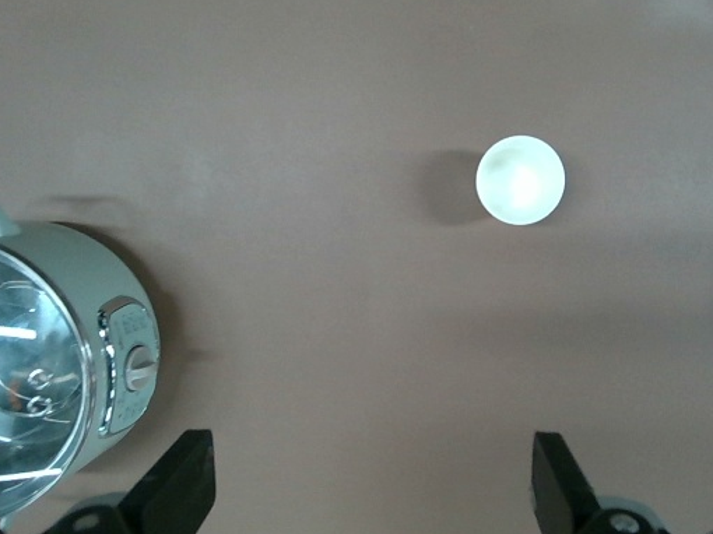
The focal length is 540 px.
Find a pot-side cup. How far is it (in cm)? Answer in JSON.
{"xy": [520, 179], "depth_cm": 48.5}
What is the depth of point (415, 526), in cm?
57.9
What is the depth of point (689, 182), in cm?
55.3
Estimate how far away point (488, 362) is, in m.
0.567
